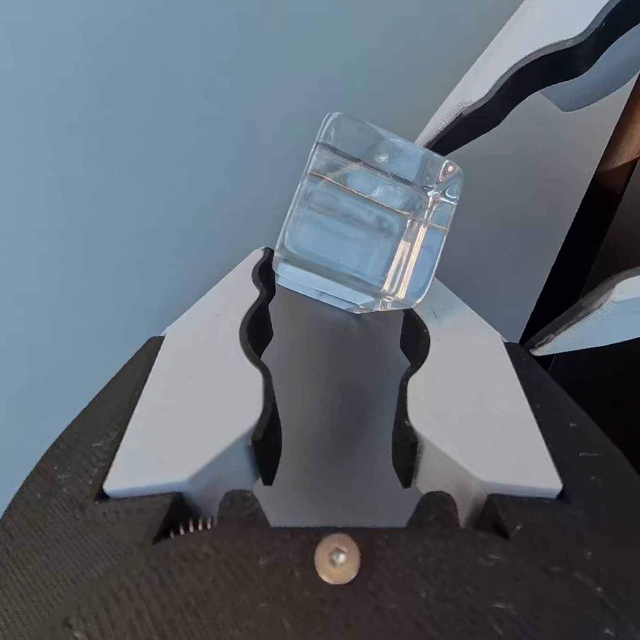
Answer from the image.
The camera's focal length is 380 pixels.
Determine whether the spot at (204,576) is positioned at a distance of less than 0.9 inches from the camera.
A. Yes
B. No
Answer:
B
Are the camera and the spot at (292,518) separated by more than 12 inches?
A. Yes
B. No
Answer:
B
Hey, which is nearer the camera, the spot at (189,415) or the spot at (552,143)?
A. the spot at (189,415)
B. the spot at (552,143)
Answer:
A
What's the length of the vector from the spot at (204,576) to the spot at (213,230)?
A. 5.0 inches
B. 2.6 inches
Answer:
A
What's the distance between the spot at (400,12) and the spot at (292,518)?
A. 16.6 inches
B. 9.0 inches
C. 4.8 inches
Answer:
B
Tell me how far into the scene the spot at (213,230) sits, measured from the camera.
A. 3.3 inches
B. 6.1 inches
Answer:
B
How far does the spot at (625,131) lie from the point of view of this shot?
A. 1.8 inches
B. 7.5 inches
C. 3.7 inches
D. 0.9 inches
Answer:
B
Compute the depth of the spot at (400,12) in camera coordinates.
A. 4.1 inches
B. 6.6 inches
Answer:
B
